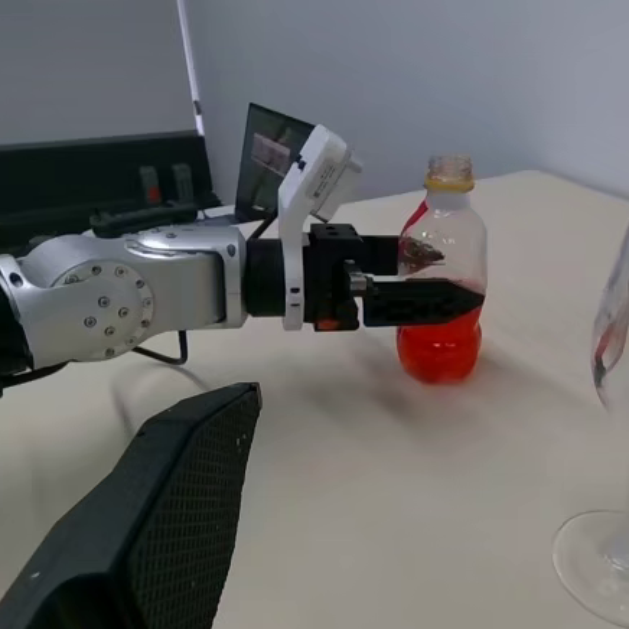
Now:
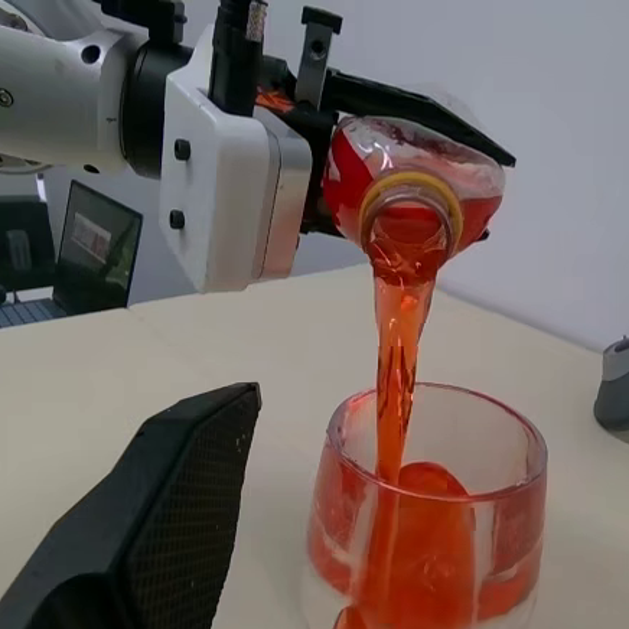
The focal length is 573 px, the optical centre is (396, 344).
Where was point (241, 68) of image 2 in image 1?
moved
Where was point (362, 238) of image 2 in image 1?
moved
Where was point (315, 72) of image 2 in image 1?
moved
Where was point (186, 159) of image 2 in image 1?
moved
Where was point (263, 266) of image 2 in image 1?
moved
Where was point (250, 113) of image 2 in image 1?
moved
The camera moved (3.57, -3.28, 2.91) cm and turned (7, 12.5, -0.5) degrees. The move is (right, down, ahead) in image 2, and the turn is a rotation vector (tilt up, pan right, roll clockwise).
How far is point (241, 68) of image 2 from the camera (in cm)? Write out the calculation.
Same point in image 1: it moved, so can't triangulate
Depth: about 15.1 cm
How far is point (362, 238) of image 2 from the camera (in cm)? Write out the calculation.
Same point in image 1: it moved, so can't triangulate
Depth: about 16.8 cm
